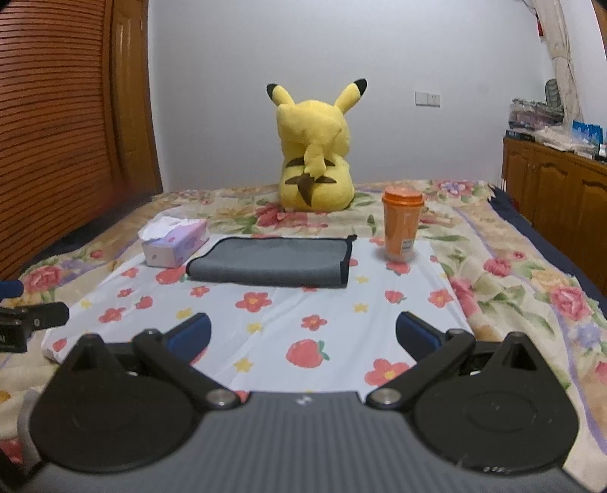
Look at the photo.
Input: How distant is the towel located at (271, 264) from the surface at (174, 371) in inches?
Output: 18
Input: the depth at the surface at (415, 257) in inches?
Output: 22
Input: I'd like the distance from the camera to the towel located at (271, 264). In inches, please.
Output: 20
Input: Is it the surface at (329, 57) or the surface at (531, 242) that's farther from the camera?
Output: surface at (329, 57)
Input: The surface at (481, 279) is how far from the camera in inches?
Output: 19
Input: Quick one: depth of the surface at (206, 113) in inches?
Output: 69
